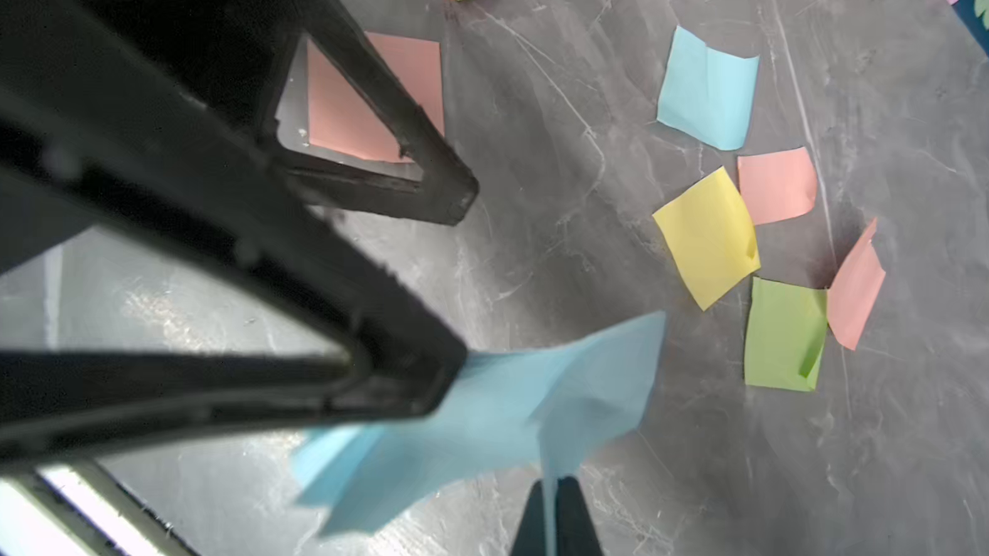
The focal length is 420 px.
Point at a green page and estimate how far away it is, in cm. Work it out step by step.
Position in the image: (785, 330)
Edges: (779, 388), (792, 285)
Size in the image = √((792 − 779)² + (388 − 285)²) = 104 px
Actual size ≈ 7.4 cm
Distance = focal length × actual size ÷ size in the image = 420 × 7.4 ÷ 104 = 29.9 cm
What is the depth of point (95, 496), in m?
0.21
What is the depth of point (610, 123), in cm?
30.5
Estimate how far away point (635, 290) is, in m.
0.30
